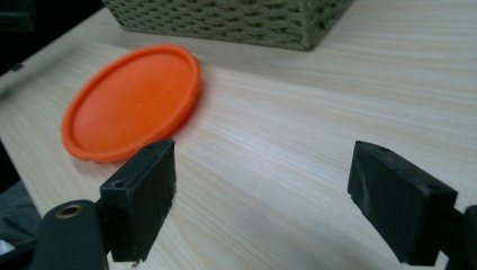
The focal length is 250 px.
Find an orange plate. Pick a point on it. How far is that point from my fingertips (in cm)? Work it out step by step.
Where the fingertips would meet: at (257, 149), depth ≈ 11.2 cm
Orange plate: at (129, 108), depth ≈ 25.4 cm
Forward = object depth − fingertip depth = 25.4 − 11.2 = 14.2 cm
Right of the fingertips ≈ -12.1 cm
Down from the fingertips ≈ -3.4 cm
Total distance = √(forward² + right² + down²) = √(14.2² + (-12.1)² + (-3.4)²) = 19.0 cm
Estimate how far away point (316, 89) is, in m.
0.193
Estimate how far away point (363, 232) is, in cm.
12.2
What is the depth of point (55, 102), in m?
0.344
